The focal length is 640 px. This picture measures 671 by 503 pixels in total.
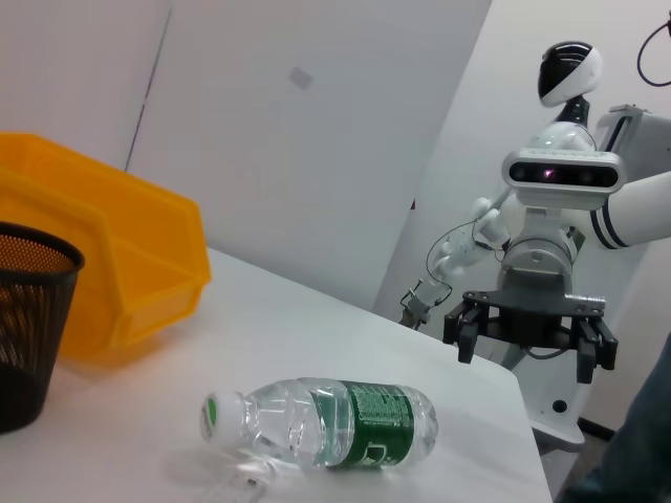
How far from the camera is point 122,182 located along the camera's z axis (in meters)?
0.589

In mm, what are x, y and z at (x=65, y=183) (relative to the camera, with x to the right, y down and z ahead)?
(-247, -66, 605)

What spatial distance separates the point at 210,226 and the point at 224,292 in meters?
0.213

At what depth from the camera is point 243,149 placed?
0.908m

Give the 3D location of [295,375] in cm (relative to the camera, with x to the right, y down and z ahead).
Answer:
(-3.1, 11.4, 59.9)

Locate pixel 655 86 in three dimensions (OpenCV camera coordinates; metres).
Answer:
(1.270, -0.652, 2.499)

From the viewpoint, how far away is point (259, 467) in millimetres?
438

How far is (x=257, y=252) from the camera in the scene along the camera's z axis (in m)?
0.938

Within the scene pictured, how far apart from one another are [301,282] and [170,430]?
0.507 metres

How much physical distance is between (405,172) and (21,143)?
1.595 feet

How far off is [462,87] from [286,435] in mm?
2371

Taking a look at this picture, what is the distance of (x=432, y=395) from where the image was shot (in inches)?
26.29

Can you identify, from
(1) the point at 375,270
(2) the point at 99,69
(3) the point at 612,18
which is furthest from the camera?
(3) the point at 612,18

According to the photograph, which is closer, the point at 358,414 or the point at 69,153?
the point at 358,414

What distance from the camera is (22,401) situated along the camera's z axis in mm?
385

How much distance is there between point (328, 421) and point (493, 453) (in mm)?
222

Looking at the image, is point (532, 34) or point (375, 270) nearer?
point (375, 270)

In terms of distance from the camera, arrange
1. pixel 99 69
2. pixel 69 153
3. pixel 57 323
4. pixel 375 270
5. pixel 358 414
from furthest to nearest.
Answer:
pixel 375 270, pixel 99 69, pixel 69 153, pixel 358 414, pixel 57 323

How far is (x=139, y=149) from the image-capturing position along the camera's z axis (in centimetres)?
92.5

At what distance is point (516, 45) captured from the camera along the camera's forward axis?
252.7 cm

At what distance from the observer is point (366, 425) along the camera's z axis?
0.450 metres

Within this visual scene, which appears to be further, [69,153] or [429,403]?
[69,153]

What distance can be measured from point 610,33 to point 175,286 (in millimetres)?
2462
